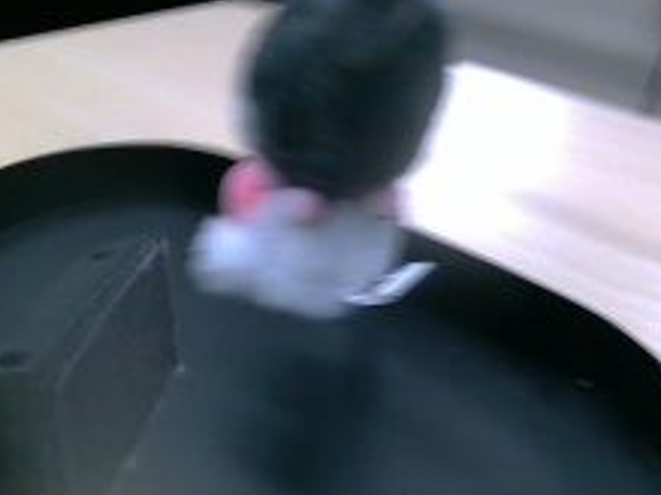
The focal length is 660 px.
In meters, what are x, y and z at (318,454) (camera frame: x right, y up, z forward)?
(-0.003, -0.063, 0.201)

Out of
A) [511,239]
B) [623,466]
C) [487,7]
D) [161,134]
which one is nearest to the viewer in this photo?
[623,466]

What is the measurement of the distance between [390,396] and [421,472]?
3.1 cm

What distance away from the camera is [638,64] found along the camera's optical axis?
53.09 inches

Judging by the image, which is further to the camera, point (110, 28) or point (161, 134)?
point (110, 28)

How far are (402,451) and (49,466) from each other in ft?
0.491

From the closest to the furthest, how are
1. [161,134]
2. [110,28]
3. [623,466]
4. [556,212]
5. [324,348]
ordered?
[623,466] < [324,348] < [556,212] < [161,134] < [110,28]

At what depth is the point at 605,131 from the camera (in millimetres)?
447

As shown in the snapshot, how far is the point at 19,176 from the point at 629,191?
0.316 metres

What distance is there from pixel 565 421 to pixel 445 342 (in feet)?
0.170

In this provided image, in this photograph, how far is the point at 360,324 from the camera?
0.253 m

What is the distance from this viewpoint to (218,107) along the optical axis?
1.460ft

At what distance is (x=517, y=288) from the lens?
0.231 metres

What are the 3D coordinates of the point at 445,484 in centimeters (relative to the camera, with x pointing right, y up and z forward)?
(3.4, -7.0, 19.3)

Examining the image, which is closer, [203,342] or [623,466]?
[623,466]

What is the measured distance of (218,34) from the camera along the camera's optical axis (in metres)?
0.592

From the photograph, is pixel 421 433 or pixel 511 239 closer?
pixel 421 433

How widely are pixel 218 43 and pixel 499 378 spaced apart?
1.429 ft

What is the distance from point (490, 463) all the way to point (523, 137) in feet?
0.920

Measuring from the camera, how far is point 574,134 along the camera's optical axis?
0.437 m

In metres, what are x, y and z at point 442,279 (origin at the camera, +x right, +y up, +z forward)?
(0.043, -0.012, 0.250)

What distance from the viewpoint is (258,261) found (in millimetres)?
189

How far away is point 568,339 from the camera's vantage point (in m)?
0.223
